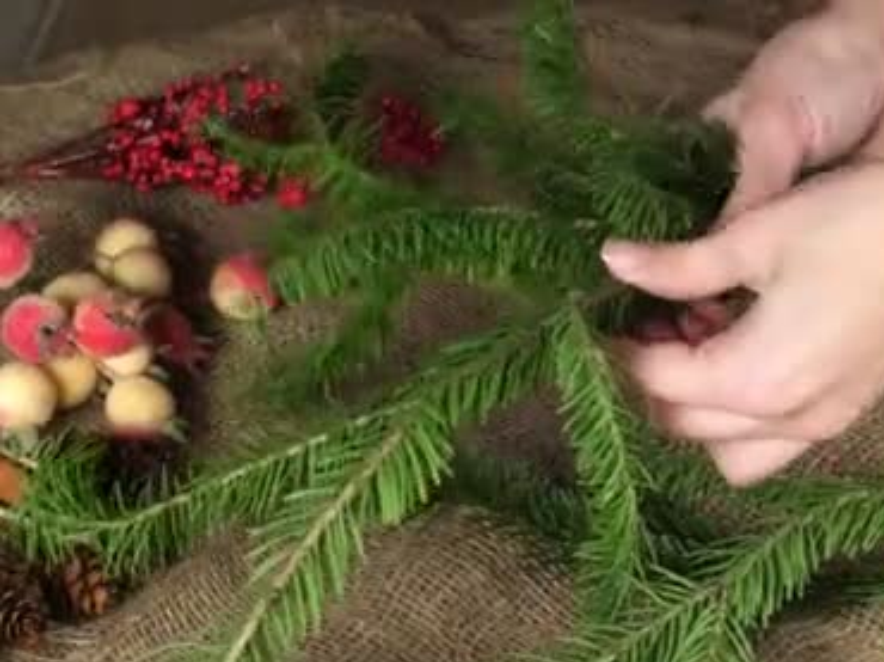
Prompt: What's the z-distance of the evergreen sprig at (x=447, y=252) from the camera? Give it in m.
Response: 1.073

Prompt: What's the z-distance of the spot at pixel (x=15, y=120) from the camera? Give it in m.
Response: 1.392

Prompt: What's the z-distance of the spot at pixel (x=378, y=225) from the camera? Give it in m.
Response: 1.071

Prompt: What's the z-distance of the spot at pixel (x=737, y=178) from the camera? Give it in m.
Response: 1.147

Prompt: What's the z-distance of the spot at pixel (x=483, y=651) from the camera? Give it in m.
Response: 1.171

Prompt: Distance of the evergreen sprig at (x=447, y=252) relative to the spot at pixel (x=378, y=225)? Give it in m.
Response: 0.027

